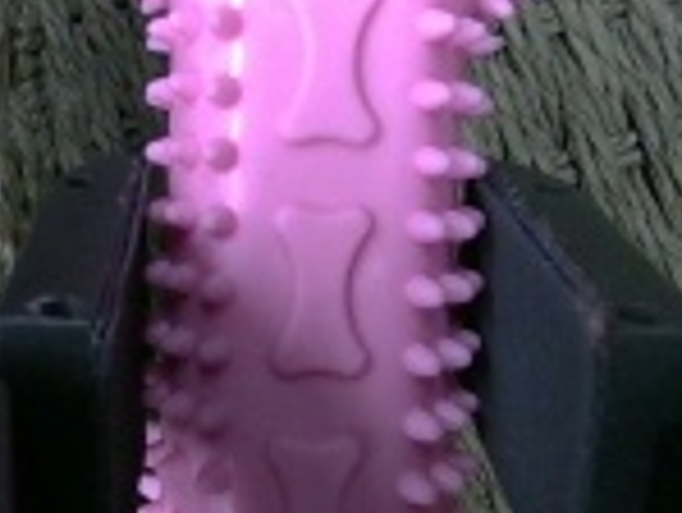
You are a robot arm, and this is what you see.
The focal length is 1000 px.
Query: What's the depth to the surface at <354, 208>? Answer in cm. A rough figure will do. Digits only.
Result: 8
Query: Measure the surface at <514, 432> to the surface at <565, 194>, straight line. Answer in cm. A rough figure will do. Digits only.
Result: 2
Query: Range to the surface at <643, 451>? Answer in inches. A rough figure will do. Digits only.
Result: 3
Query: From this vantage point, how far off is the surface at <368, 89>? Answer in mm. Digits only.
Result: 74
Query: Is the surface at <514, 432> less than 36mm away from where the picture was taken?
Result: no
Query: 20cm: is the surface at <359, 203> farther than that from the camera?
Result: no
